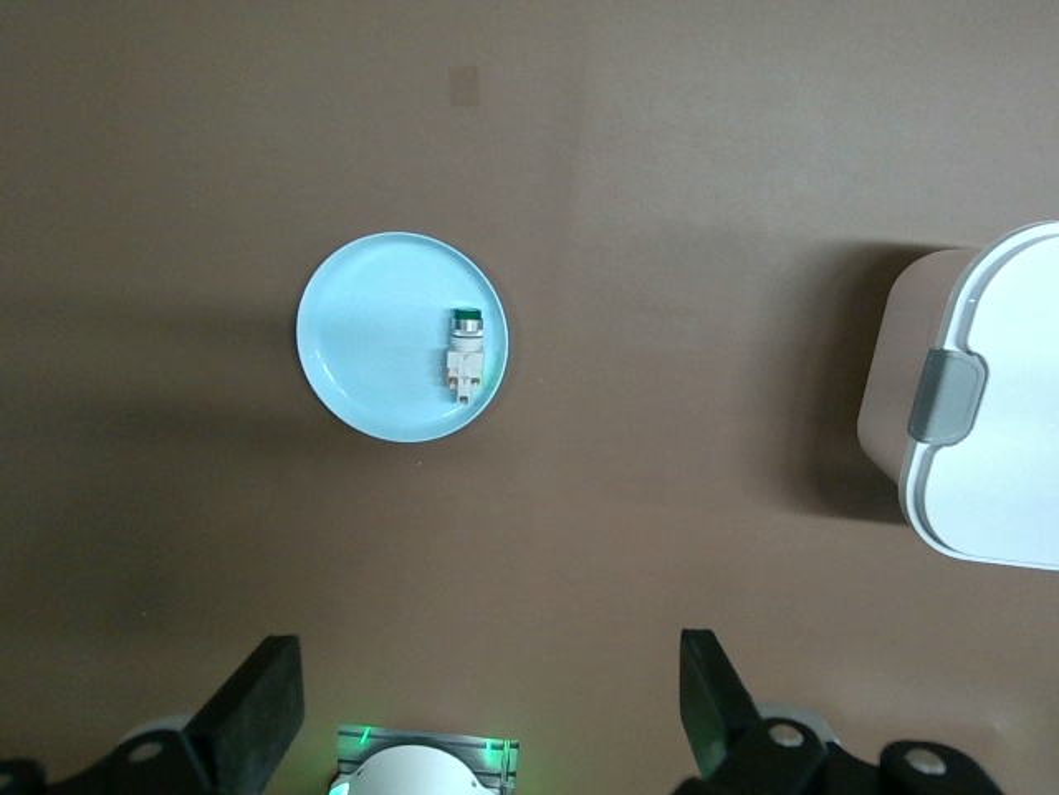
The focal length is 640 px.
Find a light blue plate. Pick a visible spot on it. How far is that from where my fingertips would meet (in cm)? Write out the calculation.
Where the fingertips would meet: pixel (494, 646), depth ≈ 16.4 cm
Light blue plate: pixel (381, 298), depth ≈ 56.4 cm
Ahead = object depth - fingertip depth = 56.4 - 16.4 = 40.0 cm
Right of the fingertips ≈ -12.5 cm
Down from the fingertips ≈ -15.4 cm
Distance = √(ahead² + right² + down²) = √(40.0² + (-12.5)² + (-15.4)²) = 44.6 cm
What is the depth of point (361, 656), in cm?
66.8
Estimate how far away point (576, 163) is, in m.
0.533
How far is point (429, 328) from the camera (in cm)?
57.1
